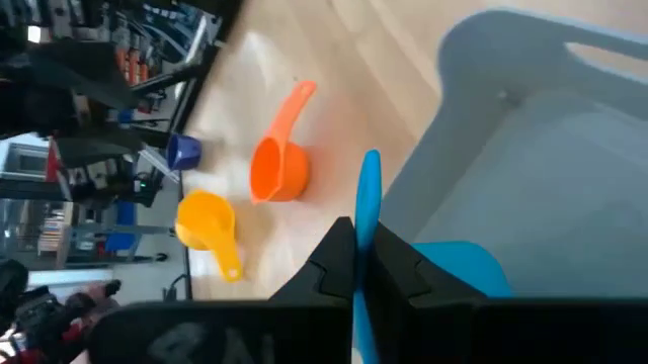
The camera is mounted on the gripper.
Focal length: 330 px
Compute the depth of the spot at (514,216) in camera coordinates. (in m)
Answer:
I'd say 0.186 metres.
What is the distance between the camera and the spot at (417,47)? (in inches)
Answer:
I'd estimate 10.3 inches.
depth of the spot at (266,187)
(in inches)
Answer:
Looks like 14.6 inches.
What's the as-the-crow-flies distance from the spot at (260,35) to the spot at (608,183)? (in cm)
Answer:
Straight line: 48.0 centimetres.
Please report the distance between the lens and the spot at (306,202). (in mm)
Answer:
The depth is 352 millimetres.
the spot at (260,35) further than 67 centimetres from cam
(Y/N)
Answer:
N
